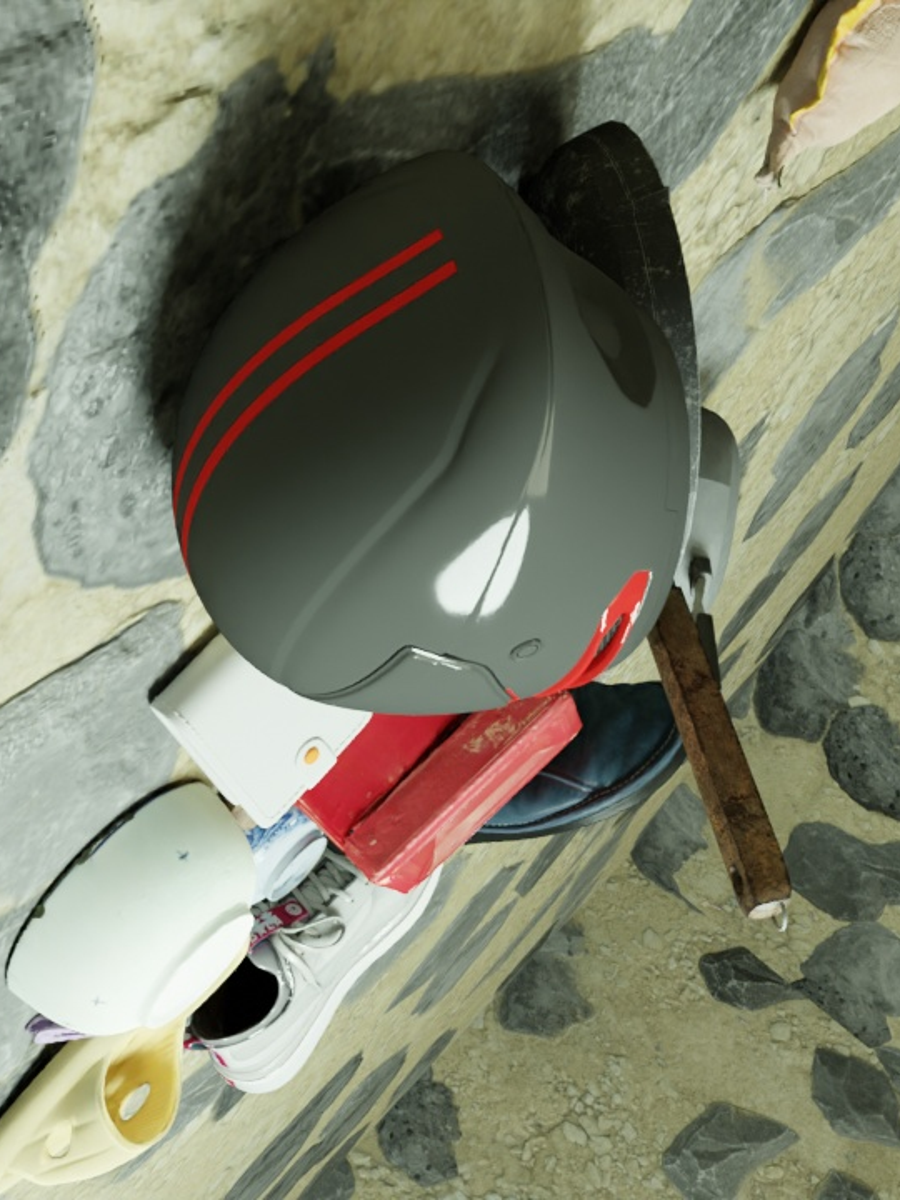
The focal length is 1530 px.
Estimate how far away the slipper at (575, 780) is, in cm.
98.4
